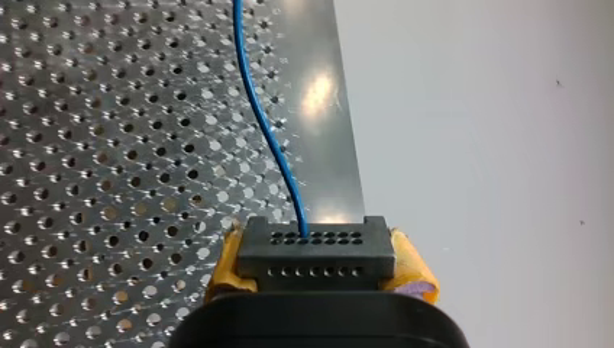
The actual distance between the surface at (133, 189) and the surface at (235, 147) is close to 7.9 cm.
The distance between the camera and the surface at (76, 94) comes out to 31.0 cm.
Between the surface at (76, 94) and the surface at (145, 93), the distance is 4.6 cm.
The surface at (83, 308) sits 30.2 cm from the camera.
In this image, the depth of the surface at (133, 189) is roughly 31.5 cm.
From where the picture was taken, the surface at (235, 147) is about 33.4 cm away.
